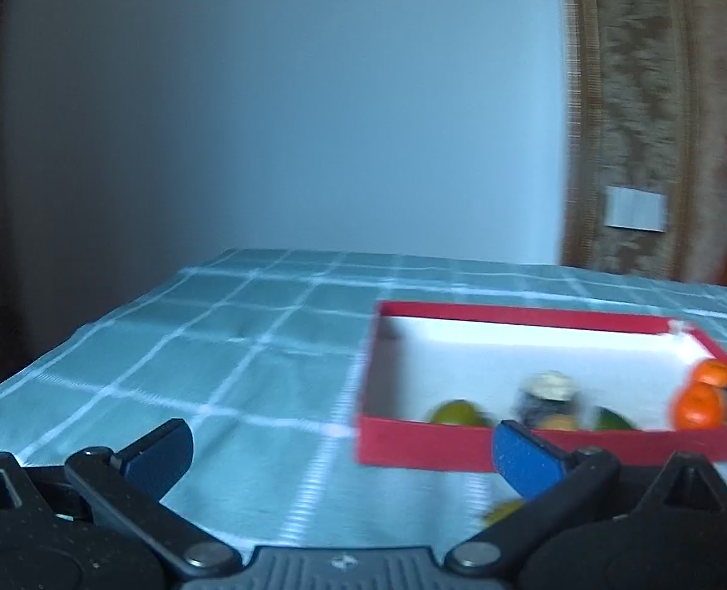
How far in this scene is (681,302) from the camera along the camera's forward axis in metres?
0.56

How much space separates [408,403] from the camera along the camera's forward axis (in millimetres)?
311

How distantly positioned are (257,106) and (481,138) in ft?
1.51

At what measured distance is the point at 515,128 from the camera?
89.6 cm

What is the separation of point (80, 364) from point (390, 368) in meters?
0.27

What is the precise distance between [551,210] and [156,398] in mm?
869

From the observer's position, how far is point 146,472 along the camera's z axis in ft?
0.33

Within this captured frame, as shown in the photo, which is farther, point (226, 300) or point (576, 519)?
point (226, 300)

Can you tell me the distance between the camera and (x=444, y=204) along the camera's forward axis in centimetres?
92.8

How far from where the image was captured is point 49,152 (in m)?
0.78

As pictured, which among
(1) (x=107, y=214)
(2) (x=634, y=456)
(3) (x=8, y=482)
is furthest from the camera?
(1) (x=107, y=214)

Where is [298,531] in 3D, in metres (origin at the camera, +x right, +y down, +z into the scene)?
(-0.031, 0.113, 0.197)

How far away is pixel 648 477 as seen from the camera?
8.5 cm

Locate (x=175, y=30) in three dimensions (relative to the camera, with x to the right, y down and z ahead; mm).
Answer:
(-378, -549, 766)

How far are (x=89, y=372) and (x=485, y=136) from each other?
84.3 centimetres

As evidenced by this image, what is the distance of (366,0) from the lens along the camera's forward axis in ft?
2.60

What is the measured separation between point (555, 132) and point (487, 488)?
85.8cm

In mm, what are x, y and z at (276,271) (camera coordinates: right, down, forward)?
(-124, -34, 643)

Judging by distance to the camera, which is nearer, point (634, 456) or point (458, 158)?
point (634, 456)

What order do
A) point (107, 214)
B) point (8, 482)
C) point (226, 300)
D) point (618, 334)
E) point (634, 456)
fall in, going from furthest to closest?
1. point (107, 214)
2. point (226, 300)
3. point (618, 334)
4. point (634, 456)
5. point (8, 482)

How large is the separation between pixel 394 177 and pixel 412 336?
0.57 meters

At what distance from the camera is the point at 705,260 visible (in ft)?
3.39

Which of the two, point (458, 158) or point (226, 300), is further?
point (458, 158)
